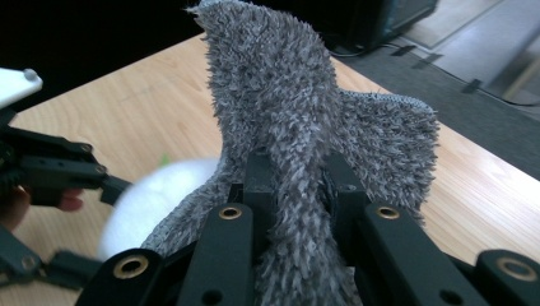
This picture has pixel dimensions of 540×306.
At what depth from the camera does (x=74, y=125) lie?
355 mm

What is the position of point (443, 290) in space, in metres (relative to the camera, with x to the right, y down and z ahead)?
(0.031, 0.024, 0.048)

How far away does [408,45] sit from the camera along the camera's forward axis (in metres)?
1.526

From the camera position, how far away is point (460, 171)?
300mm

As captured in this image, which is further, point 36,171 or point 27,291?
point 27,291

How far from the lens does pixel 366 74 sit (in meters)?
1.387

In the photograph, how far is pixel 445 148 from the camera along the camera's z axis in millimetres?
319

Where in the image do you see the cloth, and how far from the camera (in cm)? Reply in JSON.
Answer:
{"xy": [280, 101], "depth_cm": 9.7}

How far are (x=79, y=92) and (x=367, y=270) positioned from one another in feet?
1.487

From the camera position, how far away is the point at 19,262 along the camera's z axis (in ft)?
0.461

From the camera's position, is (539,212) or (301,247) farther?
(539,212)

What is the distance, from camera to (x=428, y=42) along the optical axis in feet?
5.053

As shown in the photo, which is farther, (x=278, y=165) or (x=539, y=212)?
(x=539, y=212)

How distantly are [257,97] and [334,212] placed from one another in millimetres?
53

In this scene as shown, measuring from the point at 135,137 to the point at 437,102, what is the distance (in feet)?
4.369

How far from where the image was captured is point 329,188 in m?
0.080

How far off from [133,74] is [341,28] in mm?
1265

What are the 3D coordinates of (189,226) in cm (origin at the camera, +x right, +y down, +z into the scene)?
(-2.7, 2.5, 9.3)
